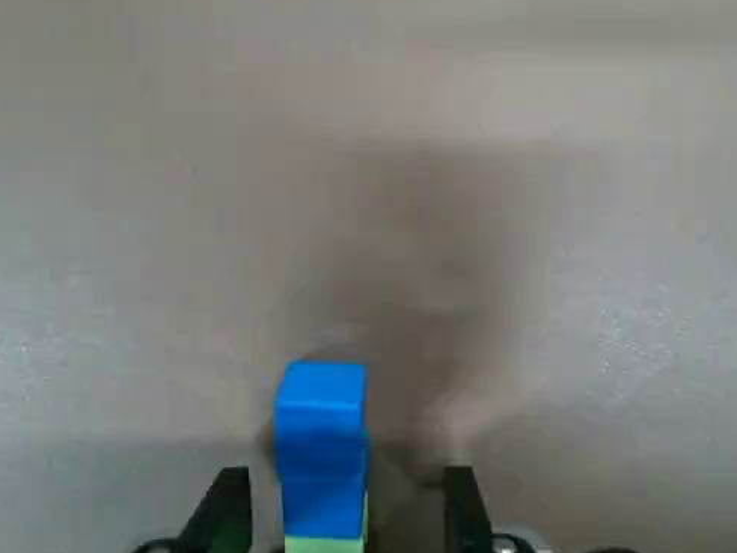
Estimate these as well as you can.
pixel (x=309, y=431) depth estimate - 12.3cm
depth to pixel (x=712, y=226) - 13.1cm
pixel (x=219, y=273) depth (from camera) - 14.0cm
